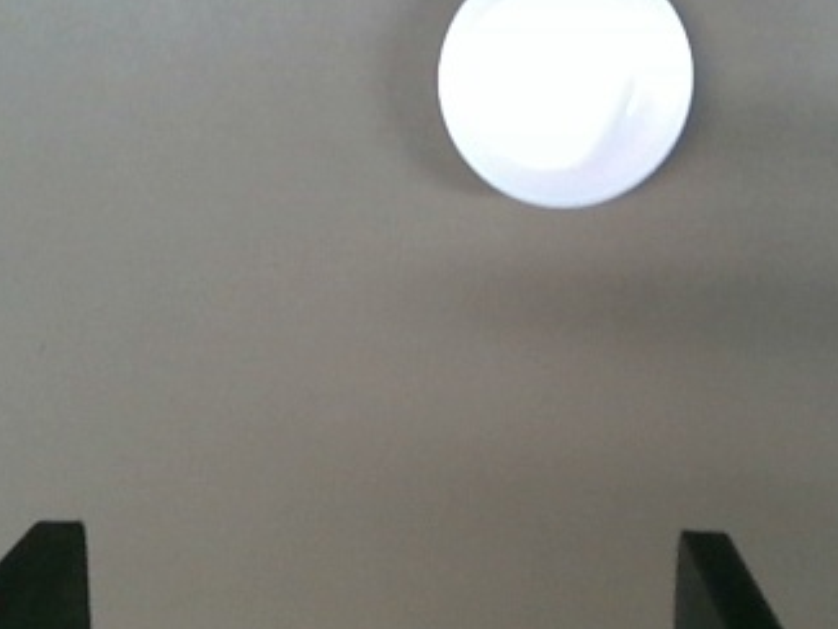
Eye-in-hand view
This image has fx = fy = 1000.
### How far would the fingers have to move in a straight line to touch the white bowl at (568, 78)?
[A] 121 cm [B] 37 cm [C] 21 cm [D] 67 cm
B

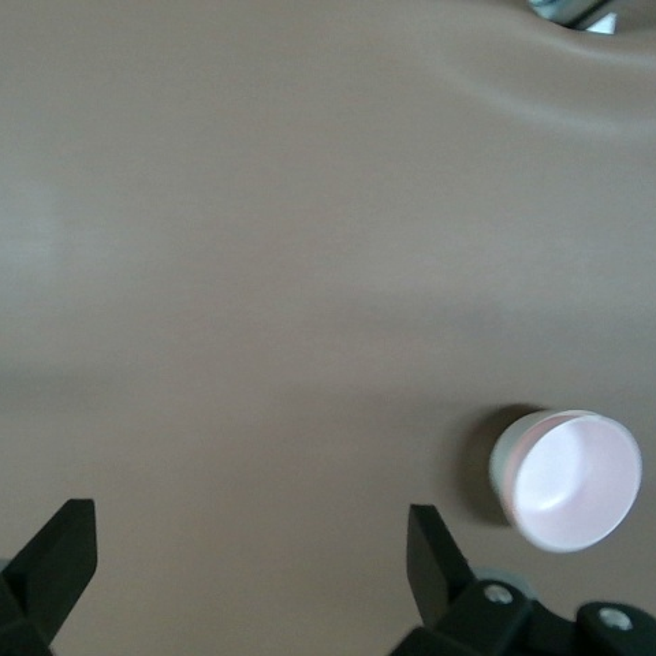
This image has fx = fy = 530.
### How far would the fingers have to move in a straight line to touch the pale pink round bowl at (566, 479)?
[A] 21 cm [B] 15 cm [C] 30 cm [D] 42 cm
D

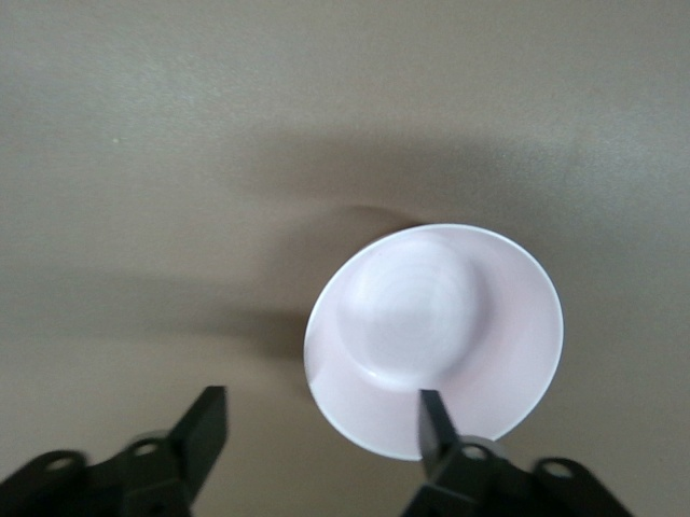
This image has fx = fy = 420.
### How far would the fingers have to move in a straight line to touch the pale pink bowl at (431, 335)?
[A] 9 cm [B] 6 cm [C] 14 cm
A

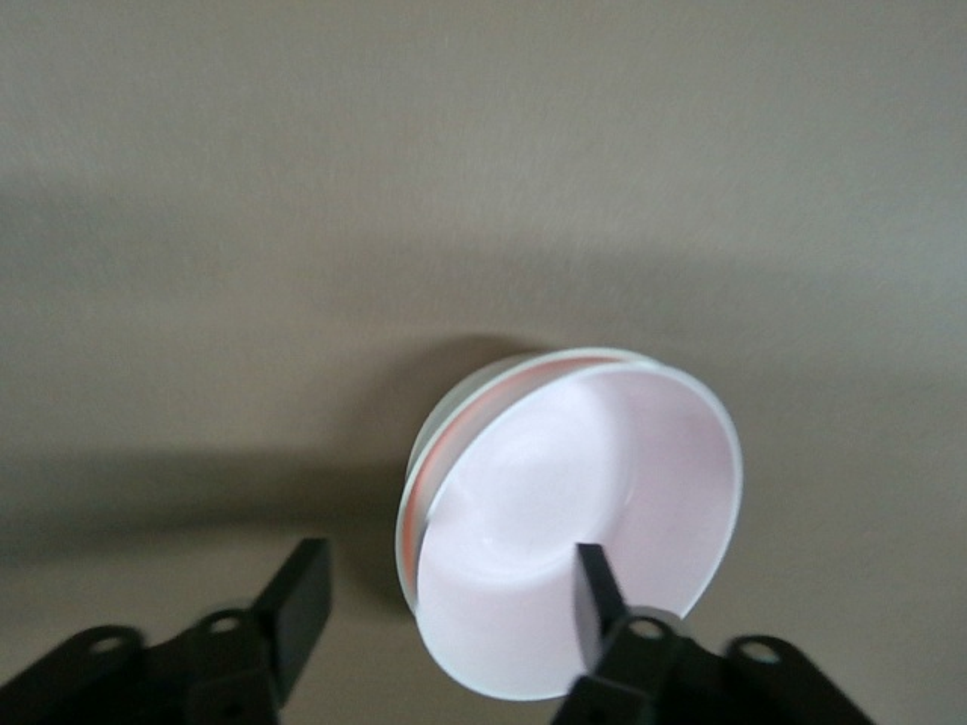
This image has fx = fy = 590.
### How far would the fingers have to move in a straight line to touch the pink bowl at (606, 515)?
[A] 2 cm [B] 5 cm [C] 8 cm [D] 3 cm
C

